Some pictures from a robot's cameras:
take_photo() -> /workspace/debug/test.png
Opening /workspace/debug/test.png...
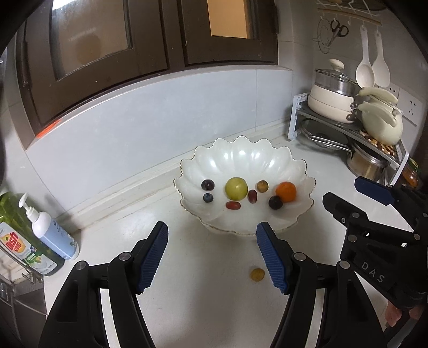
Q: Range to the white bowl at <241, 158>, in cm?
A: 42.1cm
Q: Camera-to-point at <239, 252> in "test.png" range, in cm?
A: 27.0cm
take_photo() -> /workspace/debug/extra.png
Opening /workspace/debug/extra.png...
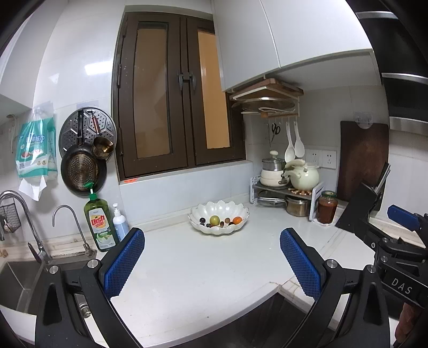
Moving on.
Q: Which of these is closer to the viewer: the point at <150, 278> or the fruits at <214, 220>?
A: the point at <150, 278>
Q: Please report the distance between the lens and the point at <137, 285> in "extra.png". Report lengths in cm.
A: 39.8cm
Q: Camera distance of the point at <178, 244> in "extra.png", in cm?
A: 63.5cm
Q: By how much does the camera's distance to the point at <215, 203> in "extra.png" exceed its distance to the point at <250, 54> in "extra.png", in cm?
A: 36.9cm
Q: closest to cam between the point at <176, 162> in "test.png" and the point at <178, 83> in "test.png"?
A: the point at <178, 83> in "test.png"
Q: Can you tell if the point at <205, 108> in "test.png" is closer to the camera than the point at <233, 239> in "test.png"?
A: no
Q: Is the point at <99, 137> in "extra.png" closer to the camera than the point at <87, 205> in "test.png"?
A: no
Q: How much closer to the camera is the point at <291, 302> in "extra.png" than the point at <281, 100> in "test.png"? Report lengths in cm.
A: 14.4cm
